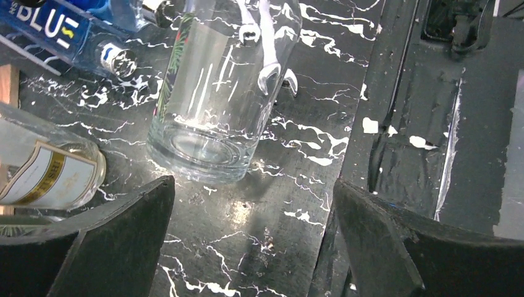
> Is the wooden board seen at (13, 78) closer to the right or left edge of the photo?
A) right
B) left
B)
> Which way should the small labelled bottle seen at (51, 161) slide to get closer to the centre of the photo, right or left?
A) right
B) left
A)
